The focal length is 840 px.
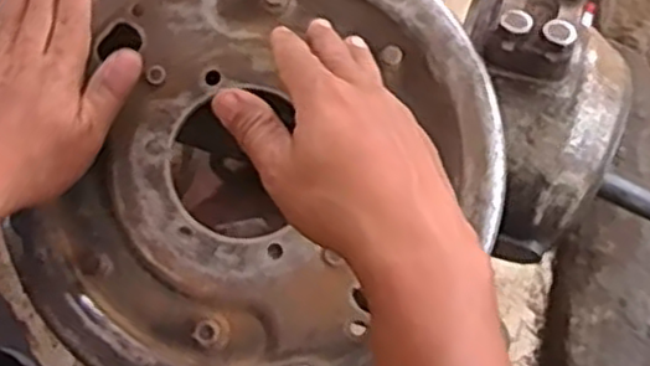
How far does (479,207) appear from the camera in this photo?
494 mm

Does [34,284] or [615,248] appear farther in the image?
[615,248]

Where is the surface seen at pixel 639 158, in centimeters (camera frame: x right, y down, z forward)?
(32.5, -2.6, 91.0)

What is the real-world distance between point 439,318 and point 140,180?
0.782 ft

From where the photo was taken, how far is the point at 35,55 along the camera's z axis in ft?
1.55

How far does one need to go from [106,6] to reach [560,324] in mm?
566

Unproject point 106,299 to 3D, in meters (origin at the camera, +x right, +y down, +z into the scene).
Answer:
(-0.133, 0.071, 0.496)

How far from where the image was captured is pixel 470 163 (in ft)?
1.63

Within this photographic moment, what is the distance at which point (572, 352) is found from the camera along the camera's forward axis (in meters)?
0.85

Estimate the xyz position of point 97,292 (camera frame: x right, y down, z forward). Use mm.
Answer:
(-138, 66, 495)

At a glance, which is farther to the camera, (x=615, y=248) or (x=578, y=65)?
(x=615, y=248)

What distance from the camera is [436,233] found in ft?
1.15

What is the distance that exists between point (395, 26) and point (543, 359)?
1.560ft

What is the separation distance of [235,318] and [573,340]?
46.8 centimetres

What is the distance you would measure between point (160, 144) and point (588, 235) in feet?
1.71

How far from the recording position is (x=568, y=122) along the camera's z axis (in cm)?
52.4

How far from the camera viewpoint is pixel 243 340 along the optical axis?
0.50 metres

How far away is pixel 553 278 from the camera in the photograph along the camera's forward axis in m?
0.88

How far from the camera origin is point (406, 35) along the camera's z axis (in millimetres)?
506

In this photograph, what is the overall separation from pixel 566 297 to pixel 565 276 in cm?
2.1
